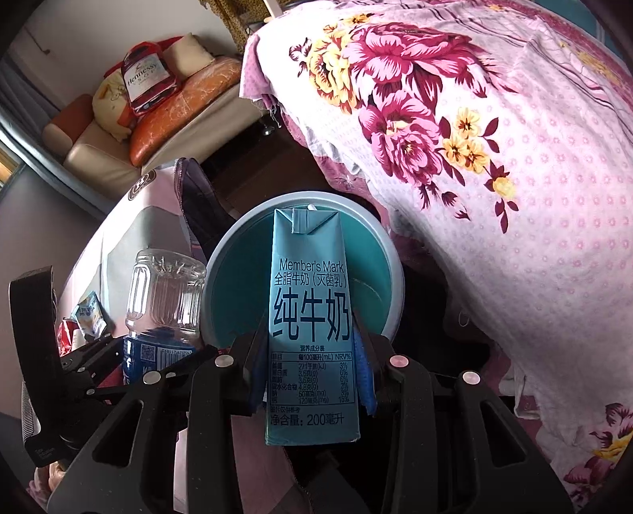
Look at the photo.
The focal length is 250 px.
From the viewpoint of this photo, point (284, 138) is 41.8 in away.
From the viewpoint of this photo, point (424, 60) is 5.9 in away.
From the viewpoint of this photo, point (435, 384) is 2.7 in away.
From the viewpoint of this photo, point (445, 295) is 17.4 in away.
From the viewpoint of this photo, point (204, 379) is 2.6 in away.
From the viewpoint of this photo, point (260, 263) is 13.8 in away.
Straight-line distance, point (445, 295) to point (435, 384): 17.1 in.
